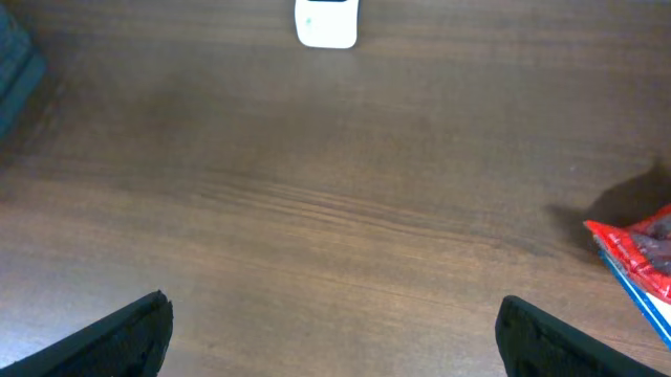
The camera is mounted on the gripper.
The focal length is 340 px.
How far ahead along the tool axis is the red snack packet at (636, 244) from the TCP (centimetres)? 19.3 cm
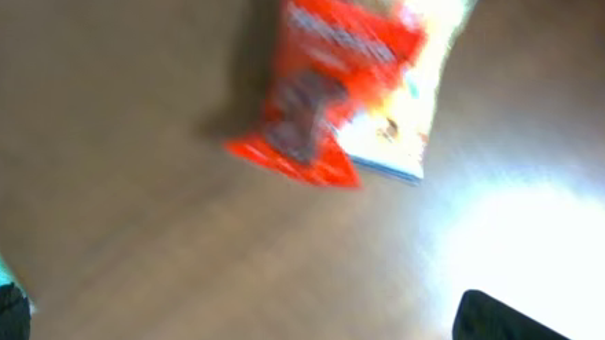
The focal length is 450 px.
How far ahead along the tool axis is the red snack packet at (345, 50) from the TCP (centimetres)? 27.0 cm
